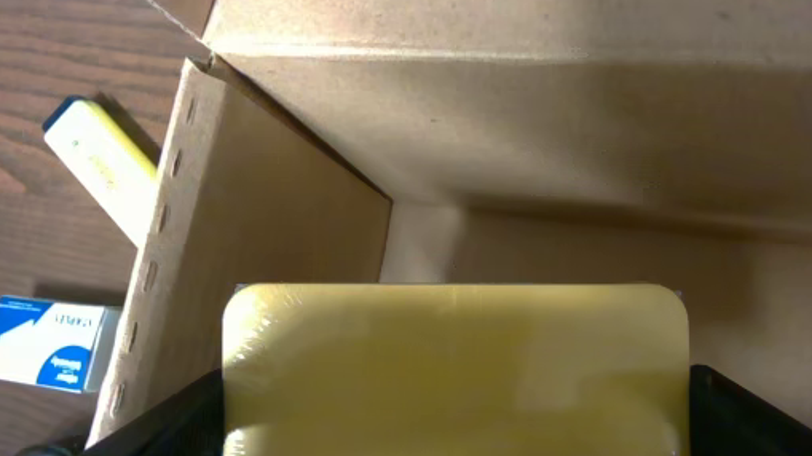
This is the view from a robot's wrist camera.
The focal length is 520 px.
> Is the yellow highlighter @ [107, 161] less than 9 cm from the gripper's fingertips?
No.
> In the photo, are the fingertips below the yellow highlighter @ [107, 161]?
Yes.
